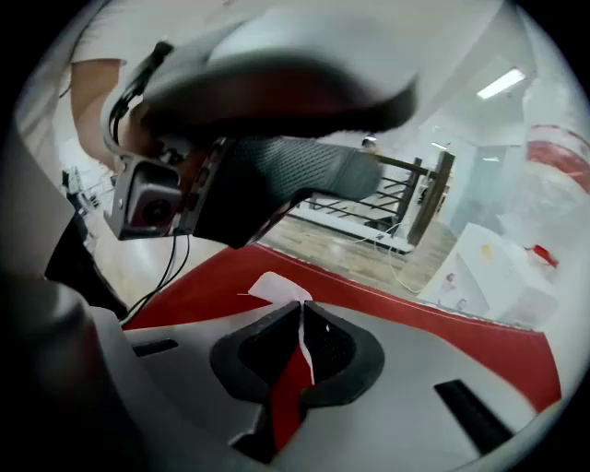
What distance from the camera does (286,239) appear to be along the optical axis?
164.3 cm

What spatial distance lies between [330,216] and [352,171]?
6.516ft

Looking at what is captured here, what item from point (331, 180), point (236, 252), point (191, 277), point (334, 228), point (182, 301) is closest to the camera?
point (331, 180)

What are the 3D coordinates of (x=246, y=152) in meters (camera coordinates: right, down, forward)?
(-0.039, -0.059, 0.087)

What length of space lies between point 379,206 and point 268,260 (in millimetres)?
2110

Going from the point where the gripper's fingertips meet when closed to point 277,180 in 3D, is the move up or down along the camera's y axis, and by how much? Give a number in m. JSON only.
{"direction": "up", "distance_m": 0.090}

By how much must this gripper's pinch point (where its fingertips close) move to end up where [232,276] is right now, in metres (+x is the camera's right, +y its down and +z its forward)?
(-0.080, -0.001, 0.054)

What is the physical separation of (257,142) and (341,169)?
0.202 feet

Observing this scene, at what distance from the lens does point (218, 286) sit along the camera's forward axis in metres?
0.146

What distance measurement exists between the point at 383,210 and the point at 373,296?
2.069m

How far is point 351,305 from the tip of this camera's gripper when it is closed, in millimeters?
79

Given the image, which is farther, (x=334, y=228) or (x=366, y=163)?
(x=334, y=228)

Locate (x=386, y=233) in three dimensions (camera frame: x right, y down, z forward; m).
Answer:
(1.120, -0.013, 1.663)

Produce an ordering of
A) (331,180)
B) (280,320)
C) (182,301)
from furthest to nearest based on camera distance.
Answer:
(182,301) → (331,180) → (280,320)

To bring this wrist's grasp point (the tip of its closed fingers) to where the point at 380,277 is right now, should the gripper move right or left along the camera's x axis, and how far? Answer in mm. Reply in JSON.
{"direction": "right", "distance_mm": 798}

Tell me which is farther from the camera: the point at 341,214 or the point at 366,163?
the point at 341,214

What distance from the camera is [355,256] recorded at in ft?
4.891

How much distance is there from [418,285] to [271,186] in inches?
69.00

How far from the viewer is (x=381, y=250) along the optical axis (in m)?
1.607

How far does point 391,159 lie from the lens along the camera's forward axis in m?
1.243

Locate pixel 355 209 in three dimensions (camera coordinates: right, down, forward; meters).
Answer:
(0.820, -0.381, 2.023)

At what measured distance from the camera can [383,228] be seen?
1813 mm

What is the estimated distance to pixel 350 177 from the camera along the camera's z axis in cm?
8.1

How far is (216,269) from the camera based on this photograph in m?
0.164

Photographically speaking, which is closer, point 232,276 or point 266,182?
point 266,182

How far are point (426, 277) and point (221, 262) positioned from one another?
1.943 metres

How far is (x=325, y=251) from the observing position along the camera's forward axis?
1.535 meters
